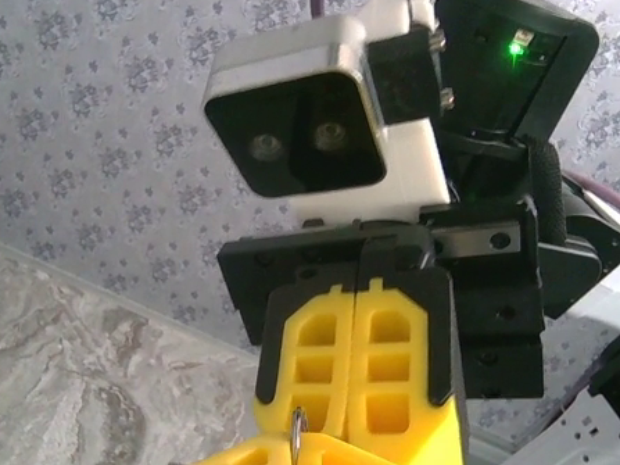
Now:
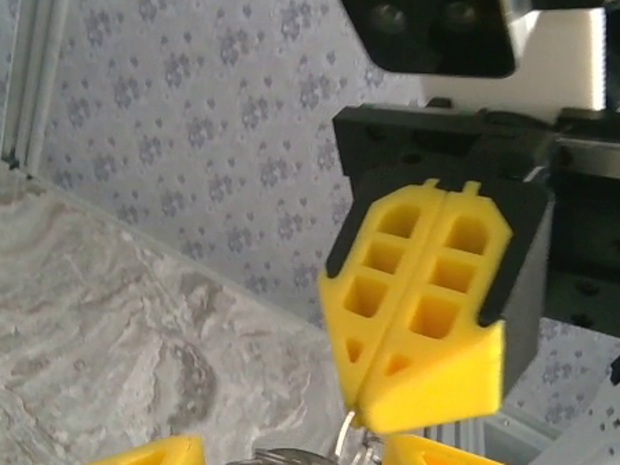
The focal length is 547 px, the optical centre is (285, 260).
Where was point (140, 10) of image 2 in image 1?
[40, 39]
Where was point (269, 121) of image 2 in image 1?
[185, 148]
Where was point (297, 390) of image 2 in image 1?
[231, 421]
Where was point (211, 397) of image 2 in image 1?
[141, 439]
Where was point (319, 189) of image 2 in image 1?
[241, 214]
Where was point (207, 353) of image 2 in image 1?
[134, 392]
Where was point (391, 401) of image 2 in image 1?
moved
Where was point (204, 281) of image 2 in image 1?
[128, 315]
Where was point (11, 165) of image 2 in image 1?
out of view
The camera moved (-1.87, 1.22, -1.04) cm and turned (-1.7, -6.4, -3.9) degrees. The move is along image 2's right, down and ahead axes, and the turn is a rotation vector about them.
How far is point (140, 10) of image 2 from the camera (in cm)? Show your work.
Same point in image 1: (40, 39)
Lens distortion: small
Without the rotation = (40, 39) rotated by (1.7, 6.4, 3.9) degrees = (123, 16)
Parallax in x = 123 − 140 = -17 px
Pixels from centre = 123 − 285 = -162 px
Depth = (focal length × move right − pixels from centre × move ahead) ÷ parallax = (547 × (-1.87) − (-162) × (-1.04)) ÷ (-17) = (-1022.89 − 168.48) ÷ (-17) = -1191.37 ÷ (-17) = 70.1 cm
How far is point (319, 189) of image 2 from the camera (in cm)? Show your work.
Same point in image 1: (241, 214)
Lens distortion: small
Without the rotation = (241, 214) rotated by (1.7, 6.4, 3.9) degrees = (306, 197)
Parallax in x = 306 − 319 = -13 px
Pixels from centre = 306 − 285 = 21 px
Depth = (focal length × move right − pixels from centre × move ahead) ÷ parallax = (547 × (-1.87) − 21 × (-1.04)) ÷ (-13) = (-1022.89 − (-21.84)) ÷ (-13) = -1001.05 ÷ (-13) = 77.0 cm
